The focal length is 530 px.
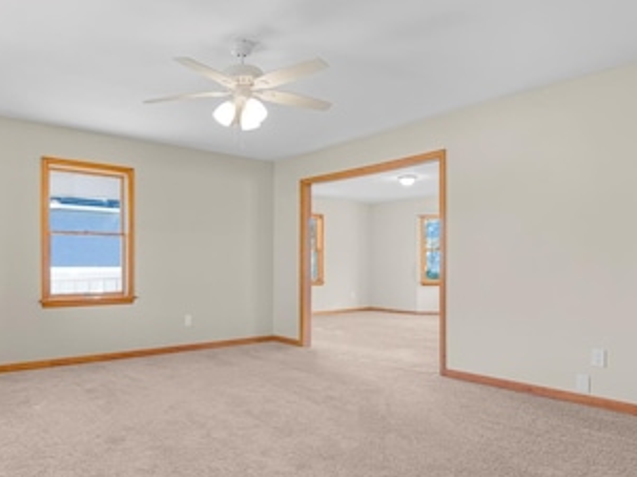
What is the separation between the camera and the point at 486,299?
4750 millimetres

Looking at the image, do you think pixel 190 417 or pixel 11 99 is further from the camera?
pixel 11 99

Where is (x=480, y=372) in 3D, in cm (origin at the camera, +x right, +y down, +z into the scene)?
(141, 121, 476)

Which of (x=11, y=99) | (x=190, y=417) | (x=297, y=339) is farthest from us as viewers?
(x=297, y=339)

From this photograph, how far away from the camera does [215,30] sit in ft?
10.5

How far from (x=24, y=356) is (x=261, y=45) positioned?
3.84 m

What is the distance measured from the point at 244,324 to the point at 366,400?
3077 millimetres

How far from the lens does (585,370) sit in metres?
4.09

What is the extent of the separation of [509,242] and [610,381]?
1301mm

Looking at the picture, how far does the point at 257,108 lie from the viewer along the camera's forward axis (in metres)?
3.43

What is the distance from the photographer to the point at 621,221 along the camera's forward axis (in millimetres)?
3956

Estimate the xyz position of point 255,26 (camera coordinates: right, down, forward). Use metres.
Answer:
(-0.39, -1.25, 3.16)

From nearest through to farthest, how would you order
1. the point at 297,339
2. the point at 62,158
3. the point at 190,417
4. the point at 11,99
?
the point at 190,417, the point at 11,99, the point at 62,158, the point at 297,339

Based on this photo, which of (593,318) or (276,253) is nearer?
(593,318)

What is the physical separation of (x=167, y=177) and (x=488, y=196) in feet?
11.7

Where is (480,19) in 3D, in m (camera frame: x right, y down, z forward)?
(0.92, -1.27, 3.23)

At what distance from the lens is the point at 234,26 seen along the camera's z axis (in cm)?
315

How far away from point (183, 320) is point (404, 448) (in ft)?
12.7

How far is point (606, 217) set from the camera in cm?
403

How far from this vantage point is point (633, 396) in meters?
3.82

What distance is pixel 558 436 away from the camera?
3287 millimetres

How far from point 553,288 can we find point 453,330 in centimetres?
102

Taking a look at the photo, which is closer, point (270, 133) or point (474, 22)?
point (474, 22)
